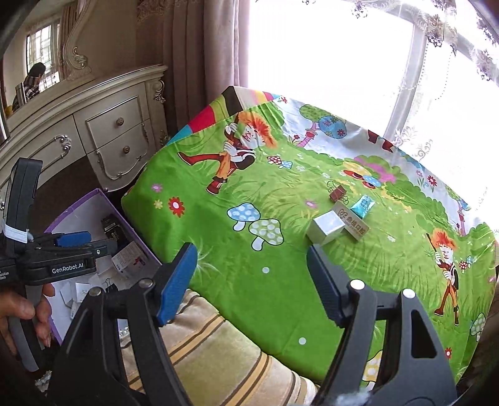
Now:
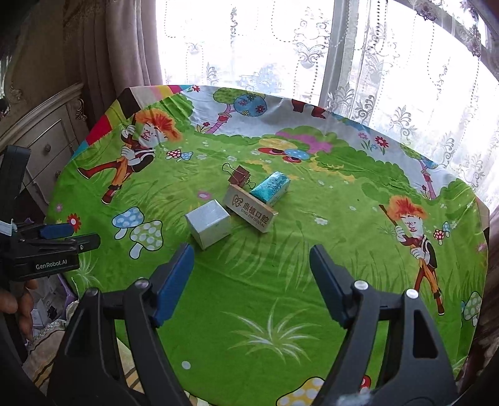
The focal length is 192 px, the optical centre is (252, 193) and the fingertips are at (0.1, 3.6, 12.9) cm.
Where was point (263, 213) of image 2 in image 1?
[362, 226]
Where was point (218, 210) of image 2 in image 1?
[337, 220]
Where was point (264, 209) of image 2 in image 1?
[363, 223]
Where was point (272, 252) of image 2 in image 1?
[363, 256]
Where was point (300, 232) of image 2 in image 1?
[379, 245]
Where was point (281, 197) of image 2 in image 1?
[367, 216]
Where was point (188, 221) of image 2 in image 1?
[313, 224]
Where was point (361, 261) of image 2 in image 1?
[413, 272]
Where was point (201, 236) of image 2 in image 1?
[326, 238]
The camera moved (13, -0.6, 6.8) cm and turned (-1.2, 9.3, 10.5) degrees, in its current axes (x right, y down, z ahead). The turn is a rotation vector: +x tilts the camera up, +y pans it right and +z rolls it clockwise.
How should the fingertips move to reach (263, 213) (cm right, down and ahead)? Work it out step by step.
In image 1: (362, 226)
Lens distortion: too large to triangulate
Depth by eye ≈ 24.5 cm
Right of the camera = (x - centre x) × depth / focal length = (263 - 252) × 24.5 / 192 = 1.4 cm
Down from the camera = (y - centre y) × depth / focal length = (213 - 193) × 24.5 / 192 = 2.6 cm
From the fingertips = (right, down, depth) - fingertips = (1.4, 2.6, 24.5) - (0.1, 3.6, 12.9) = (1.3, -1.0, 11.6) cm
Is that point where the fingertips would close? no
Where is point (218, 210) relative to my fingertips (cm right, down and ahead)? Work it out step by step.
In image 1: (337, 220)
Lens distortion: too large to triangulate
Depth by eye ≈ 22.6 cm
Right of the camera = (x - centre x) × depth / focal length = (218 - 252) × 22.6 / 192 = -4.0 cm
Down from the camera = (y - centre y) × depth / focal length = (210 - 193) × 22.6 / 192 = 2.0 cm
From the fingertips = (right, down, depth) - fingertips = (-4.0, 2.0, 22.6) - (0.1, 3.6, 12.9) = (-4.1, -1.6, 9.7) cm
Is that point where the fingertips would close? no
